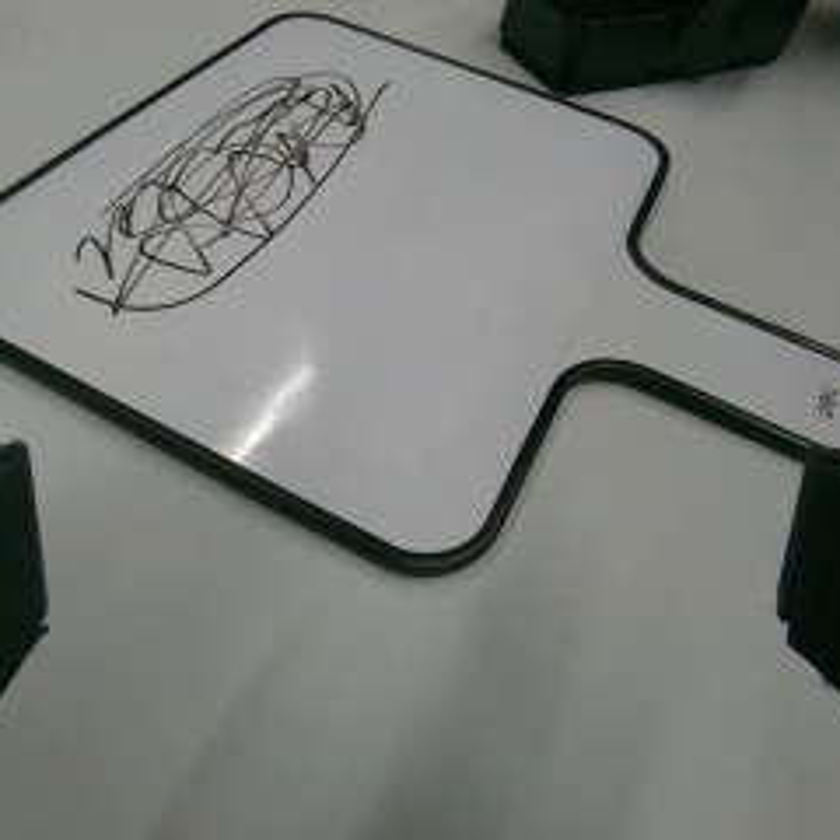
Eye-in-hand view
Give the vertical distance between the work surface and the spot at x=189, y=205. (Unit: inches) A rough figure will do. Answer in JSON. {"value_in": 0}
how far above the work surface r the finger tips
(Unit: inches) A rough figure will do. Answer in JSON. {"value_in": 2}
